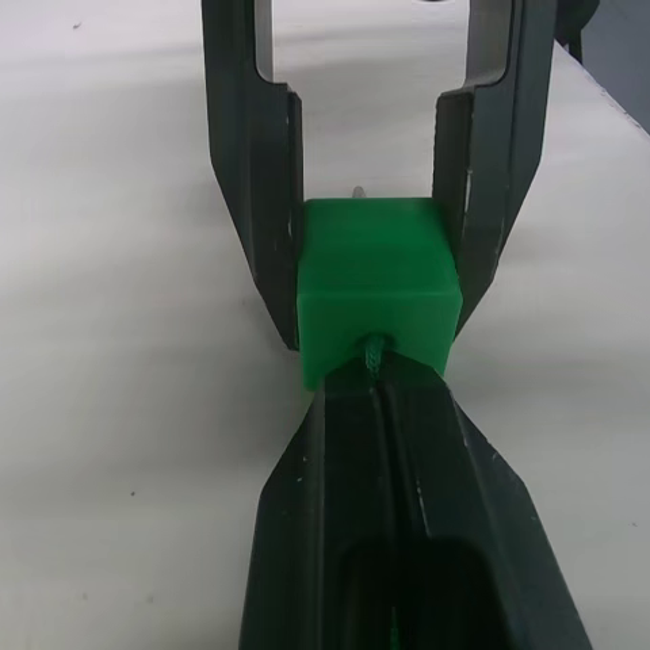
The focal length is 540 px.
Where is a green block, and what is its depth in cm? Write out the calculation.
Position in the image: (377, 274)
Opposite edges: (297, 295), (458, 284)
Span in pixels = √((458 - 297)² + (295 - 284)²) = 161 px
Real span ≈ 2.6 cm
Distance = focal length × real span / span in pixels = 540 × 2.6 / 161 = 8.7 cm
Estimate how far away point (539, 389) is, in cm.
10.9
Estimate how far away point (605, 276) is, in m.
0.130
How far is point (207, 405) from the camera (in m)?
0.109
